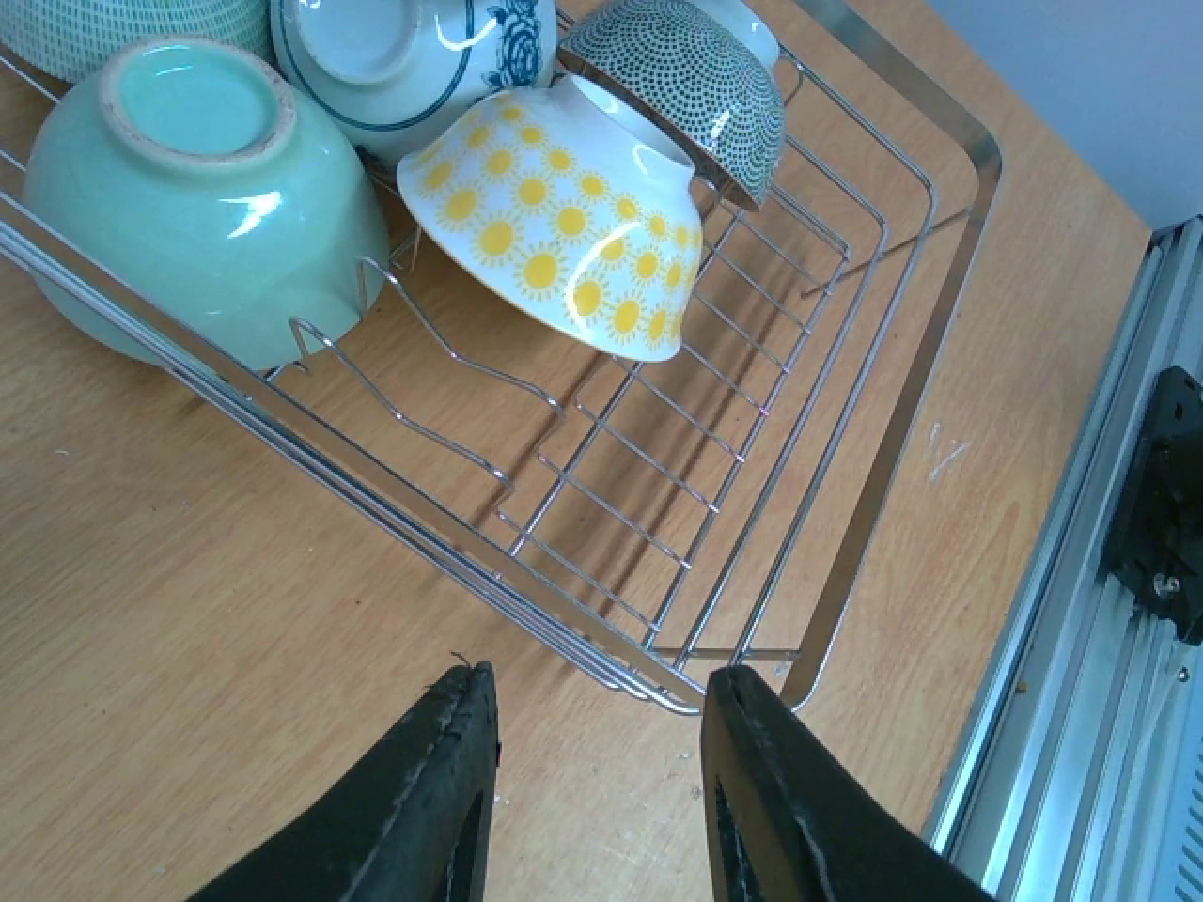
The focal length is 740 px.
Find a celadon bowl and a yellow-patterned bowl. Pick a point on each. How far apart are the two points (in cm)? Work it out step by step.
Celadon bowl: pixel (202, 179), depth: about 21.9 cm
Yellow-patterned bowl: pixel (553, 192), depth: about 22.2 cm
Gap across the image: about 10.5 cm
Depth gap = 22.2 - 21.9 = 0.3 cm
Total distance = sqrt(gap across the image^2 + depth gap^2) = sqrt(10.5^2 + 0.3^2) = 10.5 cm
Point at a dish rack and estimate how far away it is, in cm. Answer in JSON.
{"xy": [636, 534], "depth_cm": 32.7}
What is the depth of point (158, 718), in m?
0.238
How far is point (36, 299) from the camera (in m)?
0.268
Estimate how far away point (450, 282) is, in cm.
33.6
